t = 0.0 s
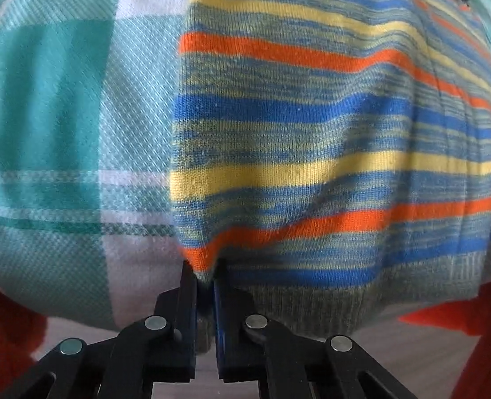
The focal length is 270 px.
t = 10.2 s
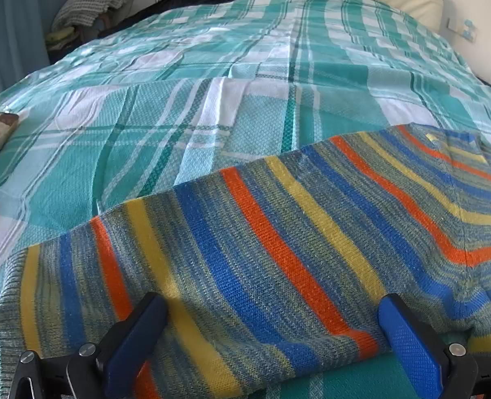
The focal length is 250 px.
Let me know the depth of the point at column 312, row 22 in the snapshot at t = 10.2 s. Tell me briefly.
About 81.1 cm from the camera.
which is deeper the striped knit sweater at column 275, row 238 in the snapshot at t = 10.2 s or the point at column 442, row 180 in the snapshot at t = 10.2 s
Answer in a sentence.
The point at column 442, row 180 in the snapshot at t = 10.2 s is more distant.
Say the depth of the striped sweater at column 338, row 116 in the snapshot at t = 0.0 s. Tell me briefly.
Maybe 10.5 cm.
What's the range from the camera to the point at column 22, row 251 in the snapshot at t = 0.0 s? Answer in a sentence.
The point at column 22, row 251 in the snapshot at t = 0.0 s sits about 9.0 cm away.
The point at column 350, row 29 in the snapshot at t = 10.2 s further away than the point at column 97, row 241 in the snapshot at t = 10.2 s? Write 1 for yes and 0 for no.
1
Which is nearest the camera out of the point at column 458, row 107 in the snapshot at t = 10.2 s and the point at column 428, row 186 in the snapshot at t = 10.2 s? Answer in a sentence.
The point at column 428, row 186 in the snapshot at t = 10.2 s is closest.
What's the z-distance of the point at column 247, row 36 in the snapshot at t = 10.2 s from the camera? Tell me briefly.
Roughly 46.0 cm.
